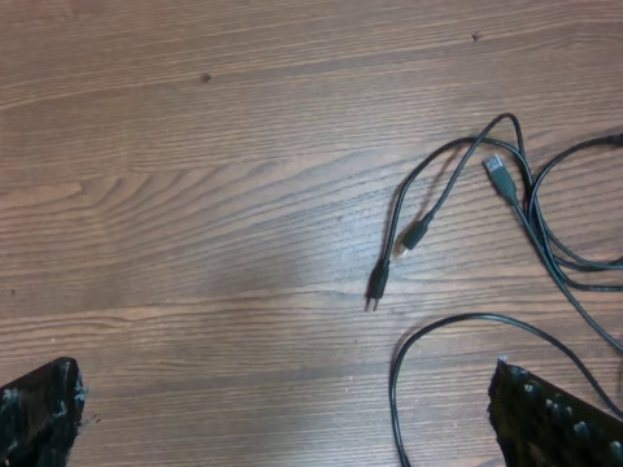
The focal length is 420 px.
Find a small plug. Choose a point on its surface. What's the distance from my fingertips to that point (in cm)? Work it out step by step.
Where the fingertips would meet: at (287, 383), depth ~ 9.5 cm
Small plug: at (496, 170), depth ~ 38.7 cm
Forward = object depth - fingertip depth = 38.7 - 9.5 = 29.2 cm
Right of the fingertips ~ 18.9 cm
Down from the fingertips ~ -9.2 cm
Straight-line distance = sqrt(forward**2 + right**2 + down**2) = sqrt(29.2**2 + 18.9**2 + (-9.2)**2) = 36.0 cm
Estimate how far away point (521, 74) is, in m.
0.399
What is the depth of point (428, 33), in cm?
40.8
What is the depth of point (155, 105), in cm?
41.0
